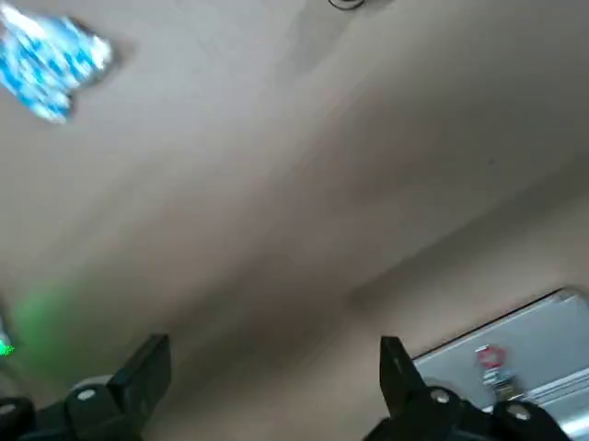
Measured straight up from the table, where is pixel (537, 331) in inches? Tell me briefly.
It's 2.0 inches up.

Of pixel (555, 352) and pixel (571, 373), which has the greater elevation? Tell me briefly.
Pixel (571, 373) is higher.

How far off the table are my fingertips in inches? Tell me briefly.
I'd estimate 10.8 inches.

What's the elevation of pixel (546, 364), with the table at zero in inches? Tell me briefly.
Its height is 3.6 inches.

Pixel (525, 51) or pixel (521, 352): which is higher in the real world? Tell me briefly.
Pixel (521, 352) is higher.

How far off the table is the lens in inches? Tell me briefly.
It's 15.4 inches up.

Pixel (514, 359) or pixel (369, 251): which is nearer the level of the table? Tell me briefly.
Pixel (369, 251) is lower.

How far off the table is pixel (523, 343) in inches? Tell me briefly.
Its height is 2.2 inches.

